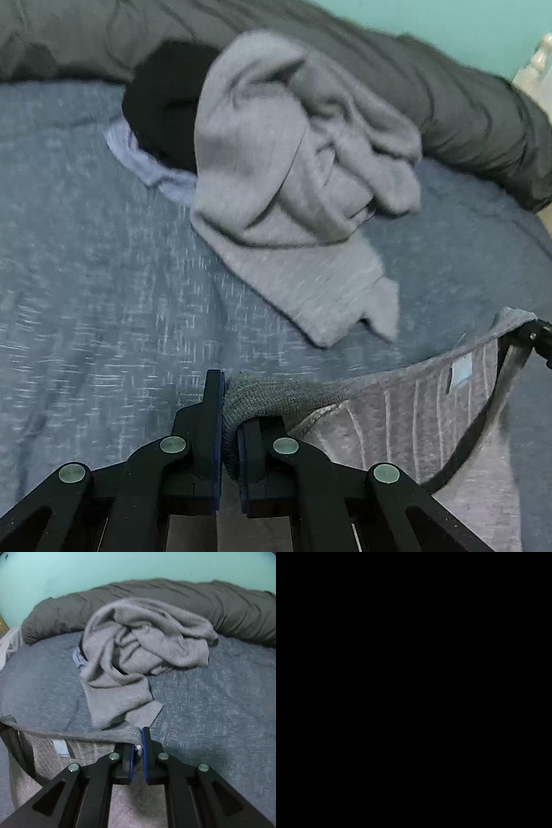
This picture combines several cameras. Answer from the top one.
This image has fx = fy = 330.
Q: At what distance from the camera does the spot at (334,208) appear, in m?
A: 0.327 metres
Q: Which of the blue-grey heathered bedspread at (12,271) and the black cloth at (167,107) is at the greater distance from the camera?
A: The black cloth
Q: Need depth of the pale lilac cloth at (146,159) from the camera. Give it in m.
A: 0.332 metres
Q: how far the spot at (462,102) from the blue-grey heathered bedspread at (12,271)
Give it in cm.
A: 80.1 centimetres
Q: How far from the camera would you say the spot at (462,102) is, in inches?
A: 21.6 inches
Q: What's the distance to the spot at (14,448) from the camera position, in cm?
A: 15.1 centimetres
